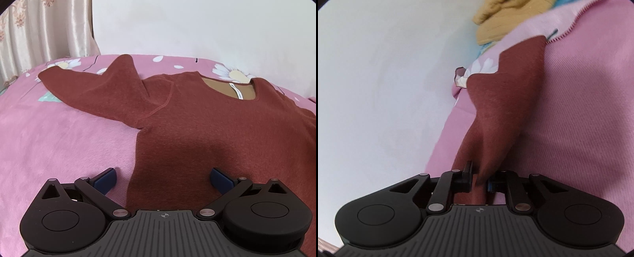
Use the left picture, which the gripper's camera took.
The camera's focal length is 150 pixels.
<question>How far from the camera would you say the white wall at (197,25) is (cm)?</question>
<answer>33.5 centimetres</answer>
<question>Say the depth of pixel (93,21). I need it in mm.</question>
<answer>320 millimetres</answer>
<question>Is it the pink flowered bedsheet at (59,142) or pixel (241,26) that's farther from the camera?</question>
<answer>pixel (241,26)</answer>
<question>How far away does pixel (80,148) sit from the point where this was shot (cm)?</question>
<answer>17.1 centimetres</answer>
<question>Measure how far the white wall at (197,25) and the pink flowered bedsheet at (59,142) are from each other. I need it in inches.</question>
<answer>17.4 inches</answer>
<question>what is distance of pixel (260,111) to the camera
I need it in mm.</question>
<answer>236 millimetres</answer>
